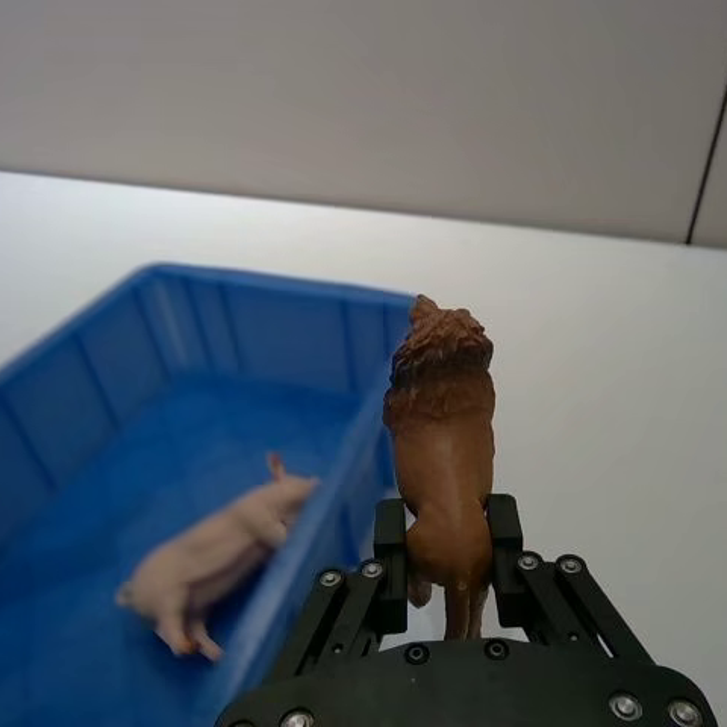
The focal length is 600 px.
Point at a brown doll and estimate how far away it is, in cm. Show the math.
Location: (439, 400)
Edge pixels: (435, 582), (441, 309)
Span in the image = √((441 - 435)² + (582 - 309)²) = 273 px
True span ≈ 7.3 cm
Depth = focal length · true span / span in the image = 600 · 7.3 / 273 = 16.0 cm
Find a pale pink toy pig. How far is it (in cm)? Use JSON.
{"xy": [194, 568], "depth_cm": 22.8}
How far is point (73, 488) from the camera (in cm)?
29.8
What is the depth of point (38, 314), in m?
0.44
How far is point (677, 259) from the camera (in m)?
0.49
